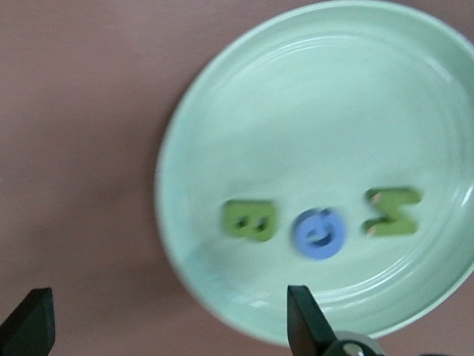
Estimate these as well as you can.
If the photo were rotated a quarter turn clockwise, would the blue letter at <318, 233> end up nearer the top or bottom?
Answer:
bottom
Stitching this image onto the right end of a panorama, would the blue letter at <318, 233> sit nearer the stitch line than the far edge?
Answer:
no
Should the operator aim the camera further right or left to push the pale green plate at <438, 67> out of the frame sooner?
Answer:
left
